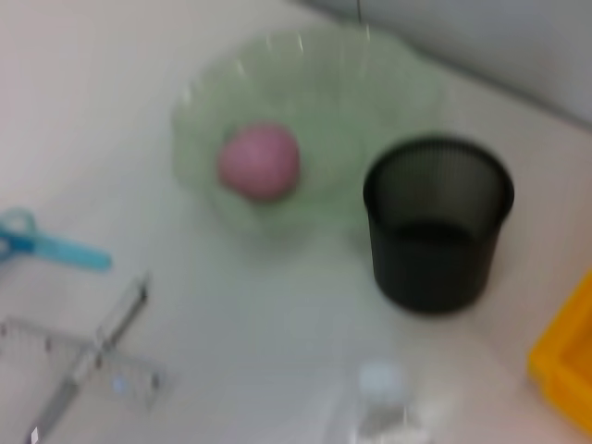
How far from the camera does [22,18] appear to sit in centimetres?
67.1

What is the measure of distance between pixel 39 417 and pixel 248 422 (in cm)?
14.4

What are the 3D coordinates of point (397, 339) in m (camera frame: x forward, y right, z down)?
(0.377, 0.064, 0.078)

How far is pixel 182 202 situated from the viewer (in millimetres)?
473

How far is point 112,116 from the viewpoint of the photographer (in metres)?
0.547

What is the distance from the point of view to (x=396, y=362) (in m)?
0.369

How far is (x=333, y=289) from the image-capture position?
1.330 ft

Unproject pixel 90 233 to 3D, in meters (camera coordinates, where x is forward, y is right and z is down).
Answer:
(0.471, -0.177, 0.009)

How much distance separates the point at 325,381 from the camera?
0.370m

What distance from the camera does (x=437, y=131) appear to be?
451mm

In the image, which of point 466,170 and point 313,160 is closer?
point 466,170

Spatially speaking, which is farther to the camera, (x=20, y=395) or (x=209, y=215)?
(x=209, y=215)

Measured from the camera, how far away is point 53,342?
0.419 metres

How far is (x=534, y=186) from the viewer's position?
0.428 m

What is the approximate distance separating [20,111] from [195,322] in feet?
1.062

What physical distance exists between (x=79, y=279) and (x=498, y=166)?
12.76 inches

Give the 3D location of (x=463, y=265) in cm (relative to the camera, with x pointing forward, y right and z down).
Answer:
(31.5, 9.1, 2.3)

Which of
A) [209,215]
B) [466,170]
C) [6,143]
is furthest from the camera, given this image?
[6,143]

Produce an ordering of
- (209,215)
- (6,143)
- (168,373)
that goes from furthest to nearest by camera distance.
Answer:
(6,143) > (209,215) > (168,373)

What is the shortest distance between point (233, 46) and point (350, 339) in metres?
0.340

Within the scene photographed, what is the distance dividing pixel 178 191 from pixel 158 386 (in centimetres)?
16.9

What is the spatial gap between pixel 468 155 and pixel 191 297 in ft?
0.732

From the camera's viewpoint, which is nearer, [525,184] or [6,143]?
[525,184]
